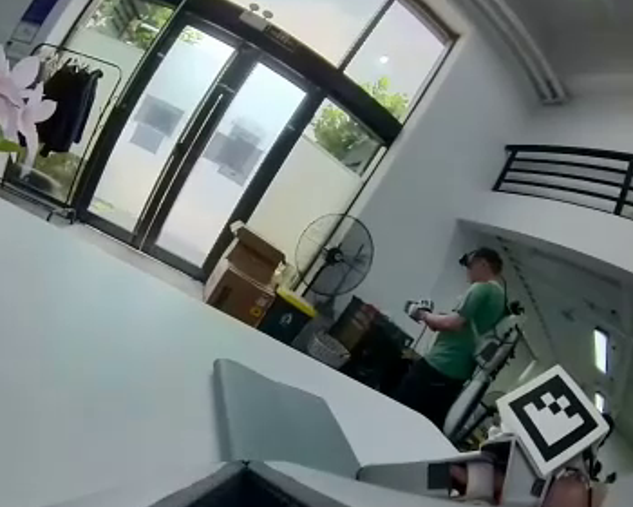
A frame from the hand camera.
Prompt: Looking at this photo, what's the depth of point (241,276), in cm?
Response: It's 216.3 centimeters away.

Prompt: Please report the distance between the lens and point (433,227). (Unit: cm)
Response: Maybe 335.7 centimeters.

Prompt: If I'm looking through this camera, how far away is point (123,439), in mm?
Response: Estimated at 107 millimeters.

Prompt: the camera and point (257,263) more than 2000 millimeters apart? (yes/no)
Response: Yes

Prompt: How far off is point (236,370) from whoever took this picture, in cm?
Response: About 24.5 centimeters from the camera.

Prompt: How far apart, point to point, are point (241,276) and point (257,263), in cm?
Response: About 38.8 centimeters, straight-line.

